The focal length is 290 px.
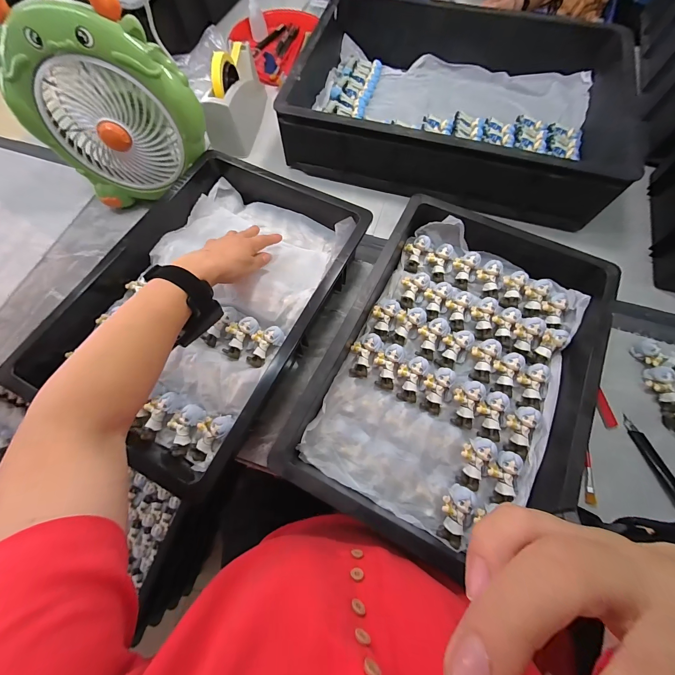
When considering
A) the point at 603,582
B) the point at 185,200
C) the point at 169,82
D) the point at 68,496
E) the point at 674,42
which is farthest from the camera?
the point at 674,42

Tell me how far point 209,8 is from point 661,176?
3.431 ft

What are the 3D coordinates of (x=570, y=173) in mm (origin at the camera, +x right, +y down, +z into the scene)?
(361, -254, 456)

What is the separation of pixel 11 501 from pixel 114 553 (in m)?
0.07

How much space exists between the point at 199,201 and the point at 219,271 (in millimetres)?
239

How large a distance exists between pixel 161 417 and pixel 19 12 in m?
0.49

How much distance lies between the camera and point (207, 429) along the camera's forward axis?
371mm

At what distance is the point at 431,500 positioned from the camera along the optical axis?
0.36 meters

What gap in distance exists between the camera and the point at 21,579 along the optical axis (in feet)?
0.54

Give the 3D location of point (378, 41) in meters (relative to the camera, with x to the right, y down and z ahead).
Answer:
(0.089, -0.645, 0.641)

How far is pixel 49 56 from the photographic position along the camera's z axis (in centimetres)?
36.6

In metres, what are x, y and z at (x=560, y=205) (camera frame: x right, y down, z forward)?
(0.379, -0.224, 0.501)

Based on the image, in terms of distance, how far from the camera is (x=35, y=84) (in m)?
0.39

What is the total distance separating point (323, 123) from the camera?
0.49 meters

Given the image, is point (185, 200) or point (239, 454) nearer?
point (239, 454)

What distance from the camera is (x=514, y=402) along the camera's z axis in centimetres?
40.5

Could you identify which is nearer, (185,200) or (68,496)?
(68,496)

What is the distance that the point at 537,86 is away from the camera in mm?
629

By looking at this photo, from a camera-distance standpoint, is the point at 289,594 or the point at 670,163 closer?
the point at 289,594

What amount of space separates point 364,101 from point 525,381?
639 millimetres

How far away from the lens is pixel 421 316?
426mm

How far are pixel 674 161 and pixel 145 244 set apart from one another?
88.8cm

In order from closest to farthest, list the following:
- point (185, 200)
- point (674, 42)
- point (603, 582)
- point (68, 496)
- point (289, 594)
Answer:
point (603, 582)
point (68, 496)
point (289, 594)
point (185, 200)
point (674, 42)
